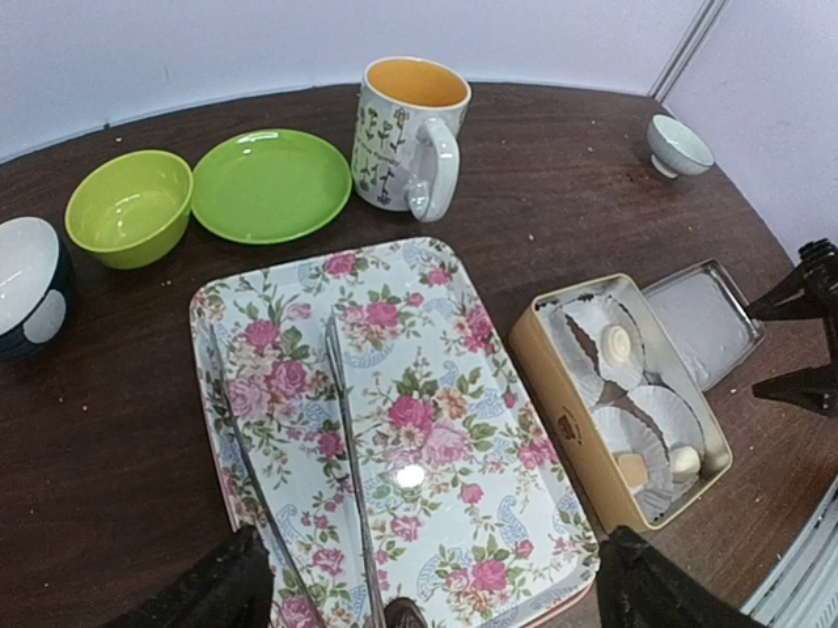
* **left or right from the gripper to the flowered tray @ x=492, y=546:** right
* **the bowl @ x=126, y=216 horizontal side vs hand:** left
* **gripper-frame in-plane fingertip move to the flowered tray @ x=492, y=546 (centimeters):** right 3.9; down 15.5
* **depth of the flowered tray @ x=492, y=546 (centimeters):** 26.5
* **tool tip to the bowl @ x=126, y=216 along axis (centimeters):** 26.3
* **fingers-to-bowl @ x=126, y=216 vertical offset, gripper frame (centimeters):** up 4.4
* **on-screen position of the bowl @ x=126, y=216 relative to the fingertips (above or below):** above
